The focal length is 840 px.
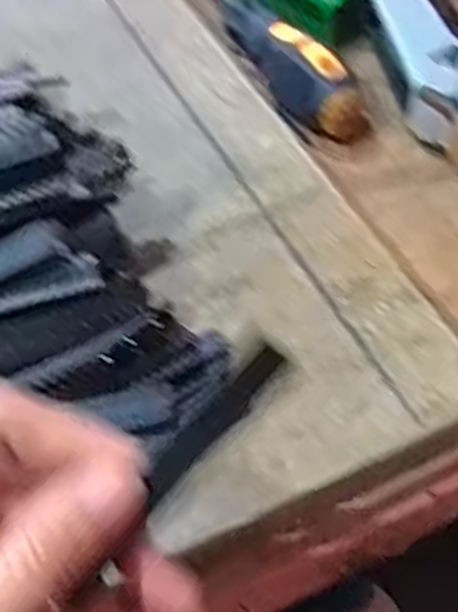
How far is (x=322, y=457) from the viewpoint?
29.4cm

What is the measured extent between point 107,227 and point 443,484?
6.43 inches

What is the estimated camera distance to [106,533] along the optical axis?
7.98 inches

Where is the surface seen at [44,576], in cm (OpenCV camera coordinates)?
(-4.4, 6.5, 19.7)

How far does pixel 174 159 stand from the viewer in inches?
15.80

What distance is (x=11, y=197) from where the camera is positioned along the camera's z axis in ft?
1.03

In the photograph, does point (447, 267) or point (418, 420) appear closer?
point (418, 420)

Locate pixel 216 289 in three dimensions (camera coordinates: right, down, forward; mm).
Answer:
(-4, -6, 345)

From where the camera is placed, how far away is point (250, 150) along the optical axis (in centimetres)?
40.1

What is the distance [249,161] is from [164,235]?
5.7 centimetres

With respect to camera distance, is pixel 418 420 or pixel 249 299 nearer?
pixel 418 420

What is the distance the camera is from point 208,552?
0.28 meters

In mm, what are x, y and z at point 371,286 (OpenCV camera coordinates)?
(58, -7, 343)

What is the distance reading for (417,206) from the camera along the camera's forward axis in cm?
40.1

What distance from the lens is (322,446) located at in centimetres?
29.7

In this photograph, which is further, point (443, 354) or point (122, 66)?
point (122, 66)

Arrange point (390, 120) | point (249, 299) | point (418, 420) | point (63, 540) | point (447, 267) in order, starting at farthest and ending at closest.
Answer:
point (390, 120), point (447, 267), point (249, 299), point (418, 420), point (63, 540)

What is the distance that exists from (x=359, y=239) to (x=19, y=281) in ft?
0.46

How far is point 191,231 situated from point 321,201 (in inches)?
2.30

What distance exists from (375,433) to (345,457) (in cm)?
1.5

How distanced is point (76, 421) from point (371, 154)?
260 mm

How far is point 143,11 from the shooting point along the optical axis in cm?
47.5

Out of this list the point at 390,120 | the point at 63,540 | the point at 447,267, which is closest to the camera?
the point at 63,540
